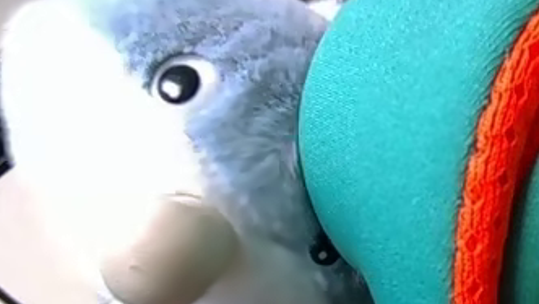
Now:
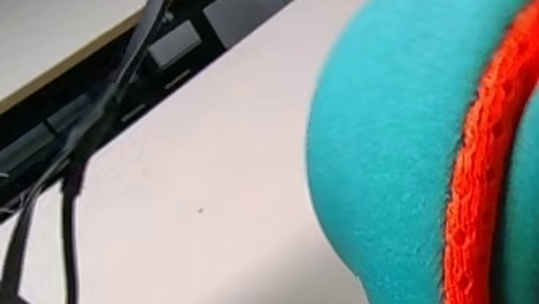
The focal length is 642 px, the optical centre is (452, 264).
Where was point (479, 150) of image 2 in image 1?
moved
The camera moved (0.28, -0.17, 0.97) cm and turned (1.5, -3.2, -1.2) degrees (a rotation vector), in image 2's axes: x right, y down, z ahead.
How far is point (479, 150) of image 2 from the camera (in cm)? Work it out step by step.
In image 1: it moved, so can't triangulate
Depth: about 7.0 cm
